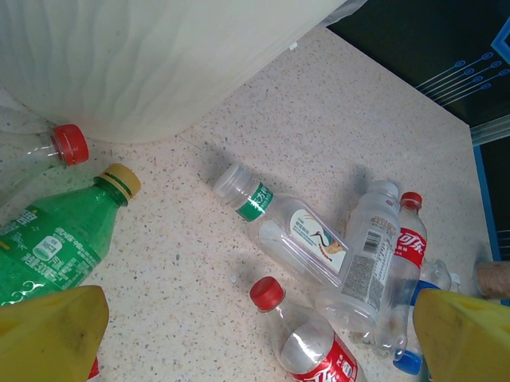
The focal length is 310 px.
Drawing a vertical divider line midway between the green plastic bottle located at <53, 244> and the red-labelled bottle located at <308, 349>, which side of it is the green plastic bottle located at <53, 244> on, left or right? left
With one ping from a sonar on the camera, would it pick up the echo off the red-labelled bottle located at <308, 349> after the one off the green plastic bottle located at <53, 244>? yes
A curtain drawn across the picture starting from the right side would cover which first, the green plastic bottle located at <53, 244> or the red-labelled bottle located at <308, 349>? the red-labelled bottle
